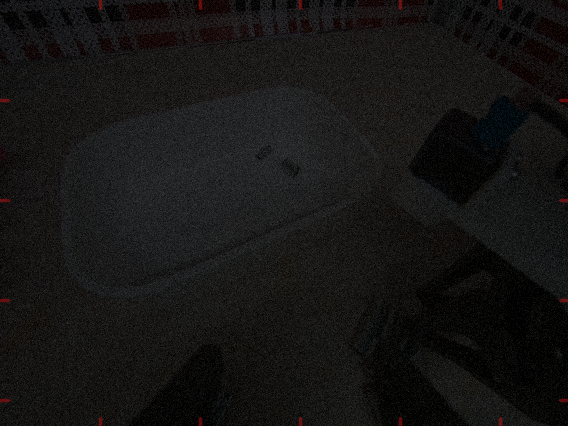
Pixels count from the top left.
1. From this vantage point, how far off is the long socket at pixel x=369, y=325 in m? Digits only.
0.207
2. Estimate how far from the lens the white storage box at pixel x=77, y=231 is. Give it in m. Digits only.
0.180
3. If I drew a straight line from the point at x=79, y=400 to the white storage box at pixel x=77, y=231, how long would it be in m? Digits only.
0.106
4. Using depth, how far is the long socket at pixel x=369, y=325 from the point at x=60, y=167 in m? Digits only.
0.355
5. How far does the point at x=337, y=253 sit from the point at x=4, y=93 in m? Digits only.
0.486
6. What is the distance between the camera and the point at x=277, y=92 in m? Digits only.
0.284
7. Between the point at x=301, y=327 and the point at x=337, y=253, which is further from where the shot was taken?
point at x=337, y=253
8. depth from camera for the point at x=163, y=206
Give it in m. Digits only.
0.264
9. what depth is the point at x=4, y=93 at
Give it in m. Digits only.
0.366
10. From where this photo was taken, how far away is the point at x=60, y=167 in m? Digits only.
0.294
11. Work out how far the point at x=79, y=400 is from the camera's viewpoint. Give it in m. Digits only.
0.179
